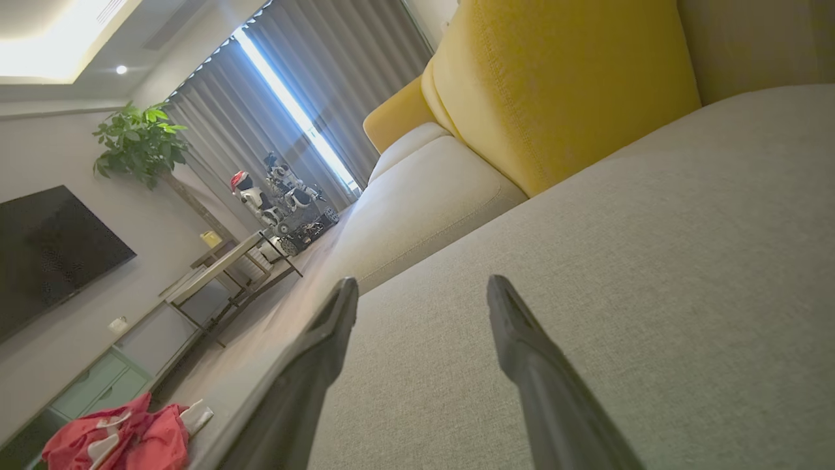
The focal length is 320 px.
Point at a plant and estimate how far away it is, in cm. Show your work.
Pixel: (146, 149)
Endpoints: (137, 179), (141, 111)
Size in pixels = sqrt((141 - 137)^2 + (179 - 111)^2) = 68 px
Actual size ≈ 62.8 cm
Depth = focal length * actual size / size in pixels = 320 * 62.8 / 68 = 295.5 cm
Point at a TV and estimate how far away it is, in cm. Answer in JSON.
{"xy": [62, 249], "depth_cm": 212.7}
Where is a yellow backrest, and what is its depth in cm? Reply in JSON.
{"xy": [558, 76], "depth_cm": 49.3}
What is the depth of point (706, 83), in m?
0.50
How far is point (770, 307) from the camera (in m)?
0.17
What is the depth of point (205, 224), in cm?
344.1
